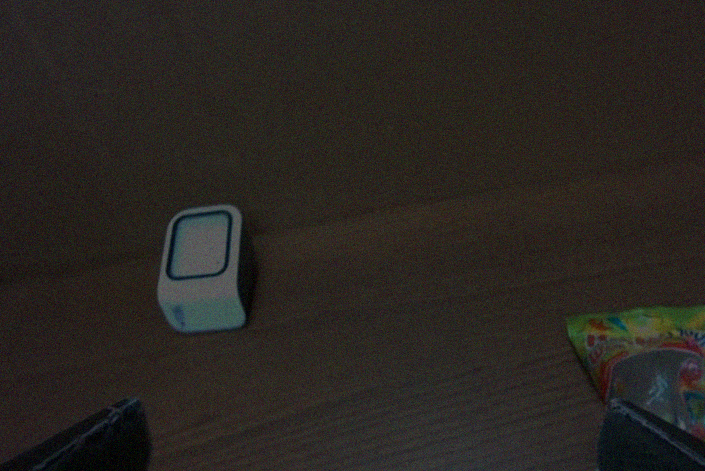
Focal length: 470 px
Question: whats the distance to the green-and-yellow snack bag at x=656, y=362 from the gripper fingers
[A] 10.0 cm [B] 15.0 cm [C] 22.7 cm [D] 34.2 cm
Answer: D

